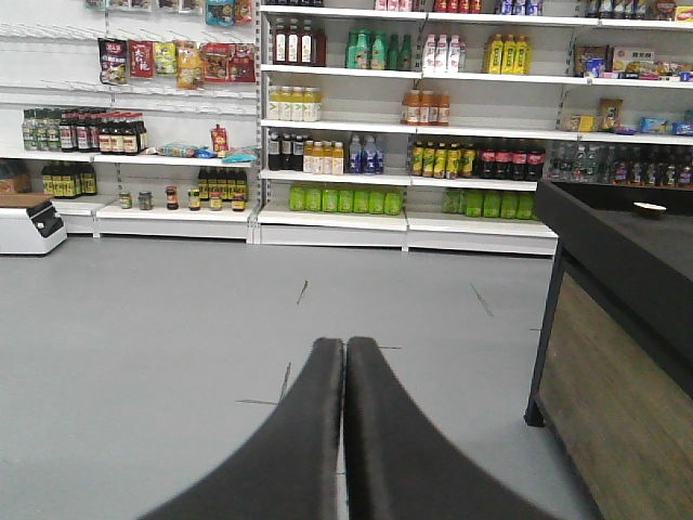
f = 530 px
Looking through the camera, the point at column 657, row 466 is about 0.98 meters away.
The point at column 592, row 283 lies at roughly 1.27 meters from the camera.
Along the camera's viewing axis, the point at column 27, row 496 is 1.30 meters out.
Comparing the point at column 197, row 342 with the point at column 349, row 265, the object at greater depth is the point at column 349, row 265.
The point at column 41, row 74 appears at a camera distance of 3.30 meters.
